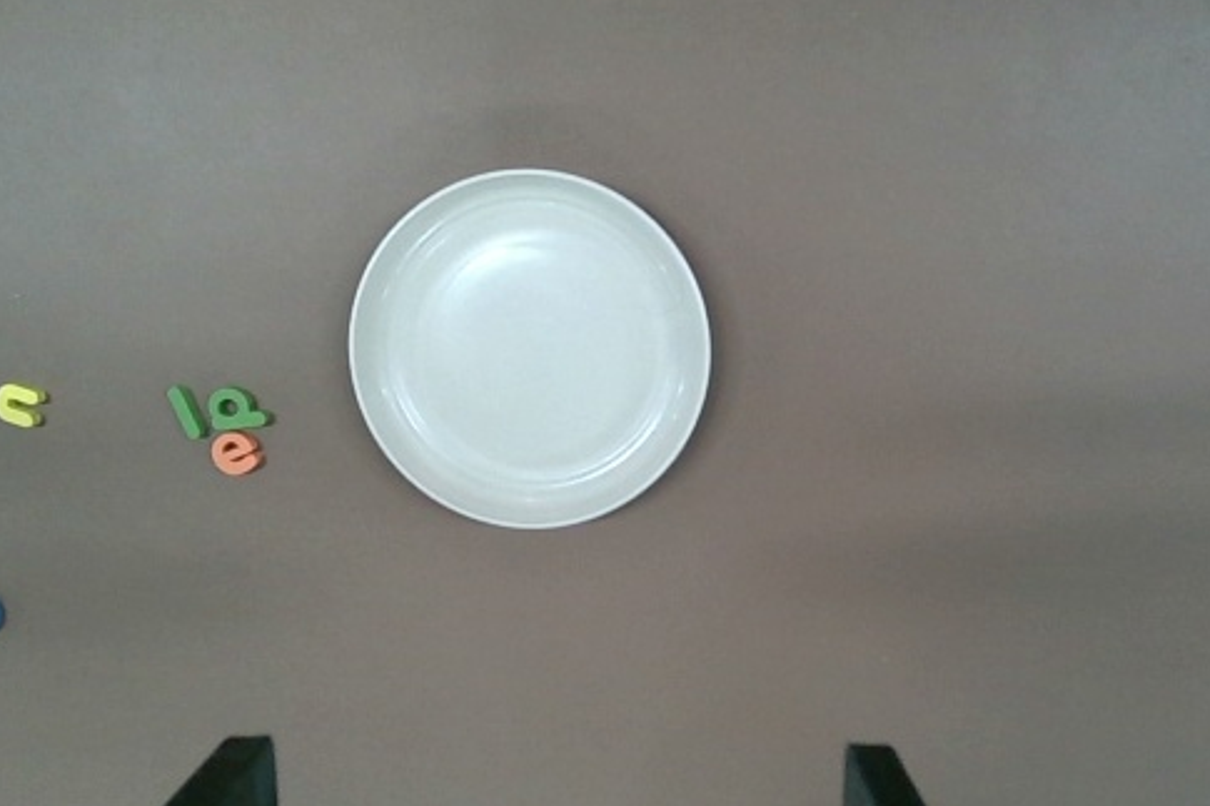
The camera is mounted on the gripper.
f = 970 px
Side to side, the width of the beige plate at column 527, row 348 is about 8.0in.
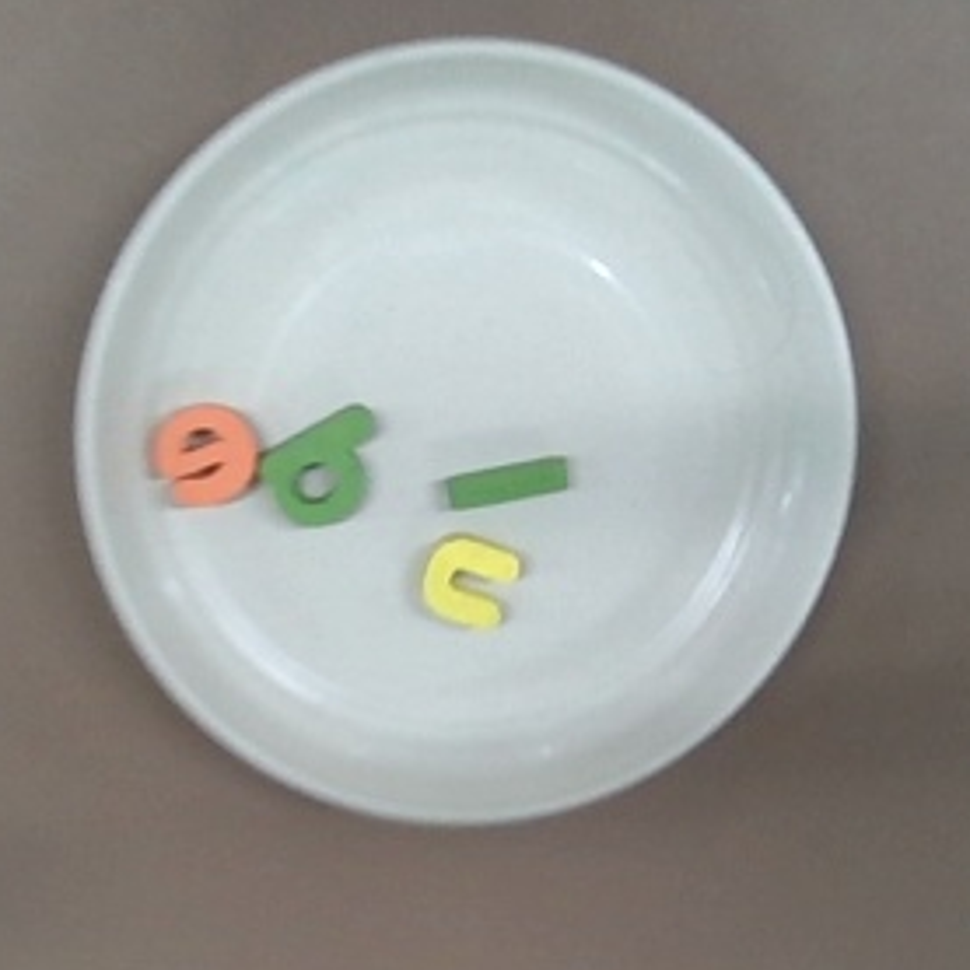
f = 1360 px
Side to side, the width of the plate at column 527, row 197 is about 8.1in.
